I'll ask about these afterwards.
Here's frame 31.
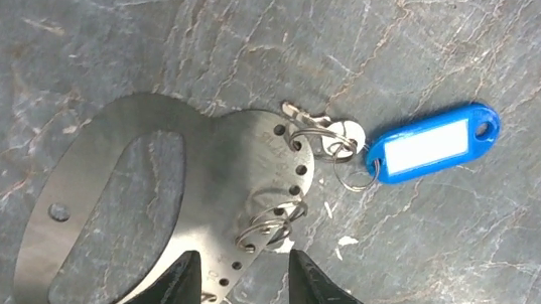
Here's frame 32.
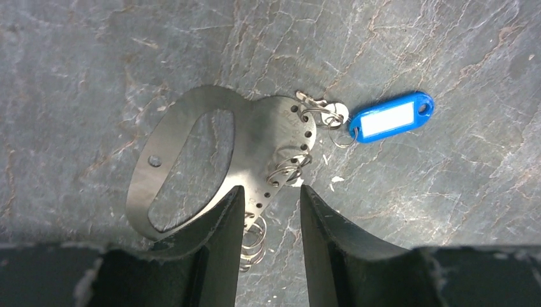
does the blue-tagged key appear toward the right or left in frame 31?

right

